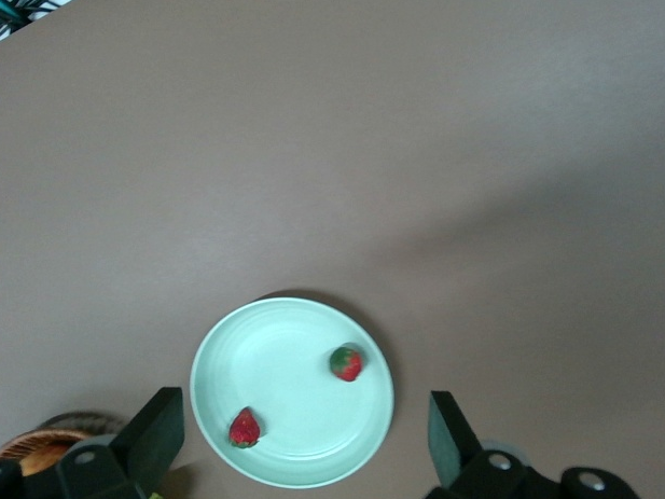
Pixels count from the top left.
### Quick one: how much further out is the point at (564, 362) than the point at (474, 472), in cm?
The gap is 29.4 cm.

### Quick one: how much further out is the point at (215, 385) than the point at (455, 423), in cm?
The gap is 29.5 cm.

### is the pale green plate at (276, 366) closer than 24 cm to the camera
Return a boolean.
false

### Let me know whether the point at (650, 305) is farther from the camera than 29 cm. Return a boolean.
true

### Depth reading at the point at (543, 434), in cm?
40.5 cm, roughly.

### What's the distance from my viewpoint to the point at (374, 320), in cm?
The point at (374, 320) sits about 40.8 cm away.

